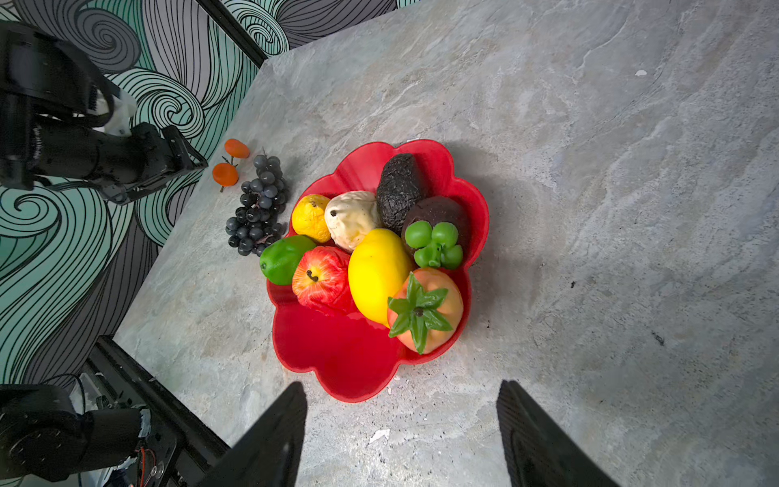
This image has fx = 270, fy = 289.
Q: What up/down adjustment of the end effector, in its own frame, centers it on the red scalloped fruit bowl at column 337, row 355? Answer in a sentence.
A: Go 12.8 centimetres down.
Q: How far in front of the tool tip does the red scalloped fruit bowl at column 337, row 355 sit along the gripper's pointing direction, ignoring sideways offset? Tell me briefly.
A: 13.3 centimetres.
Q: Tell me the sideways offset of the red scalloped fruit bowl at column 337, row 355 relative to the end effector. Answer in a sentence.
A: It's 6.0 centimetres left.
